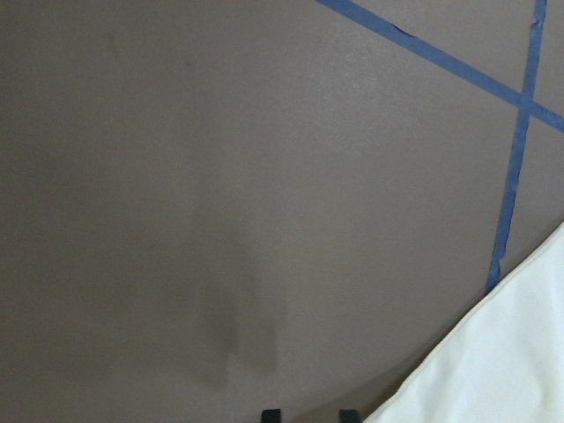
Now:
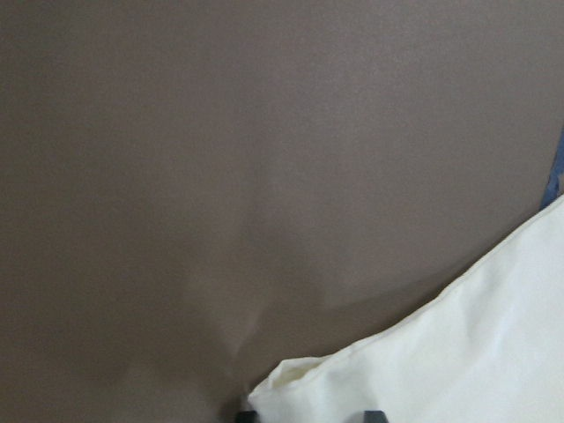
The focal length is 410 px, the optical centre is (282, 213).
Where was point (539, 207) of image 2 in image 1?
[484, 292]
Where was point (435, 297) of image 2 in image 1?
[394, 393]
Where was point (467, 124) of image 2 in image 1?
[411, 228]
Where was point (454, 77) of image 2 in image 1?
[395, 188]
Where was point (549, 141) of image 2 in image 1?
[487, 231]
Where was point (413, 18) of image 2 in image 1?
[354, 142]
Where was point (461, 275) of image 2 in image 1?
[417, 366]
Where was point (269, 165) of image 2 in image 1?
[234, 294]
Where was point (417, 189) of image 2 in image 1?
[370, 294]
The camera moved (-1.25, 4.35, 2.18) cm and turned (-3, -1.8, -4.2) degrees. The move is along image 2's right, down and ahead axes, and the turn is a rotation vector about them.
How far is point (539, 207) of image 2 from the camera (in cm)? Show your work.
In image 1: (484, 292)
Lens distortion: small
With the camera's turn undone = (484, 292) rotated by (3, 1.8, 4.2) degrees = (493, 286)
Shift in y = 286 - 207 = 79 px
Pixels from centre = 286 - 213 = 73 px
Depth = (focal length · move down - pixels from centre · move ahead) / shift = (410 · 4.35 - 73 · 2.18) / 79 = (1783.5 - 159.14) / 79 = 1624.36 / 79 = 20.6 cm
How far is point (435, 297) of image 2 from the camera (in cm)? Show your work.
In image 1: (394, 393)
Lens distortion: small
With the camera's turn undone = (394, 393) rotated by (3, 1.8, 4.2) degrees = (393, 377)
Shift in y = 377 - 297 = 80 px
Pixels from centre = 377 - 213 = 164 px
Depth = (focal length · move down - pixels from centre · move ahead) / shift = (410 · 4.35 - 164 · 2.18) / 80 = (1783.5 - 357.52) / 80 = 1425.98 / 80 = 17.8 cm
